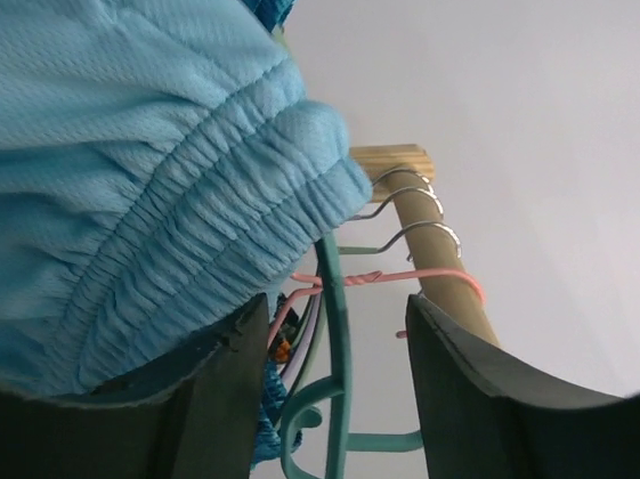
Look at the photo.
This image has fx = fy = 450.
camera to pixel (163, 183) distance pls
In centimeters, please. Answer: Approximately 12.3 centimeters.
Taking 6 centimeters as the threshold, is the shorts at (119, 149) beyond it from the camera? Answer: Yep.
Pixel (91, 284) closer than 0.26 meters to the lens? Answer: Yep.
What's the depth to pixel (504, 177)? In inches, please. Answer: Approximately 17.8 inches.
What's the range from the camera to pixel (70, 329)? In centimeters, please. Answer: Approximately 13.7 centimeters.
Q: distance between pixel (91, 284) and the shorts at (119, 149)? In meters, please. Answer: Approximately 0.041 meters.
